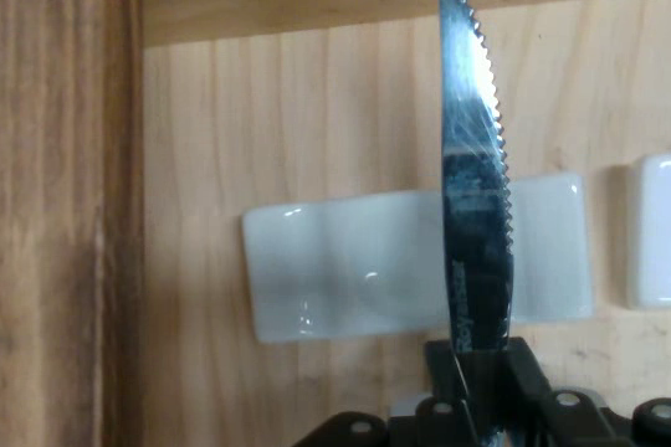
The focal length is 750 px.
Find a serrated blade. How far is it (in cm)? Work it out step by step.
Position in the image: (471, 185)
Edges: (442, 176), (504, 173)
Apparent size = sqrt((504 - 442)^2 + (176 - 173)^2) = 62 px
Physical size ≈ 1.4 cm
Distance from the camera = focal length * physical size / apparent size = 750 * 1.4 / 62 = 16.9 cm
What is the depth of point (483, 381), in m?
0.184
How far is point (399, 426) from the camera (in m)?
0.152
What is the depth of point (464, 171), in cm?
17.0
